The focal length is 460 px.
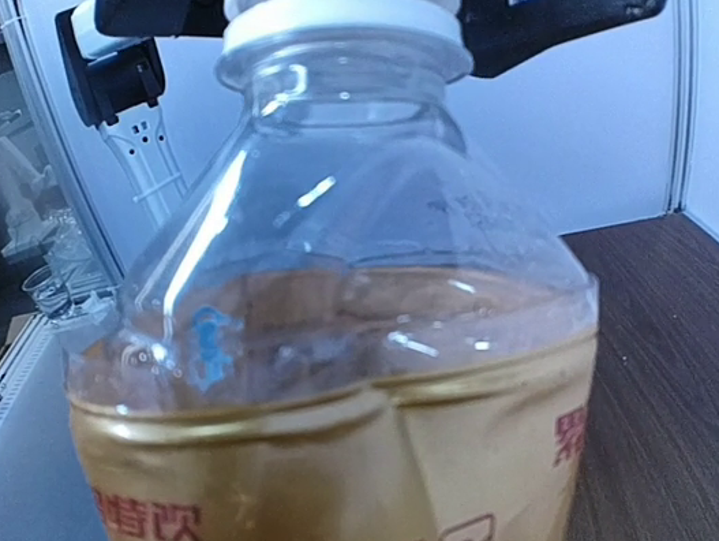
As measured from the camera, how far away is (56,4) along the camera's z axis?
0.490m

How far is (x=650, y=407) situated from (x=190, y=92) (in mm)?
682

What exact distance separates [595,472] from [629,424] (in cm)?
6.8

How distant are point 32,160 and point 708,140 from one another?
5.029 feet

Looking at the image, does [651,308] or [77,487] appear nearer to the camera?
[77,487]

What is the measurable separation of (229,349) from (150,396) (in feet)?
0.037

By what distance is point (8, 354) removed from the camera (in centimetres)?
70.0

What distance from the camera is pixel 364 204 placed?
0.059 metres

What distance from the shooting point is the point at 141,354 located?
0.052m

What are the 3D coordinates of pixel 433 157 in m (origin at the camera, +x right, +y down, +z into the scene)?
(0.010, -0.015, 0.062)

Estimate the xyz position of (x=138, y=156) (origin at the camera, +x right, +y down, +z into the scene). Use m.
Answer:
(-0.219, -0.115, 0.416)

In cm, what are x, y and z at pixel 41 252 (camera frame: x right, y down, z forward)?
(-88.2, -6.0, 107.8)

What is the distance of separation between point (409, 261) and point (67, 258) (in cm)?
106.9

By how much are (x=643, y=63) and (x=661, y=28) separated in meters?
0.073

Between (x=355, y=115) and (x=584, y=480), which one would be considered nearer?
(x=355, y=115)

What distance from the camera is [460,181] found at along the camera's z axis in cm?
6.2

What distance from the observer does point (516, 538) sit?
53 millimetres

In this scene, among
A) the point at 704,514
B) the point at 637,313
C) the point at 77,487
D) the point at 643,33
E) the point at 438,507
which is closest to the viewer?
the point at 438,507

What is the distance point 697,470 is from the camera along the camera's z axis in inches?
12.53

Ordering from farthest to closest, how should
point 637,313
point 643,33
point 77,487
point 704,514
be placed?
point 643,33, point 637,313, point 77,487, point 704,514

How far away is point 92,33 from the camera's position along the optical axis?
12.58 inches

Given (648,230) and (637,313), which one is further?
(648,230)

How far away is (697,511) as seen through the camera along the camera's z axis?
287mm
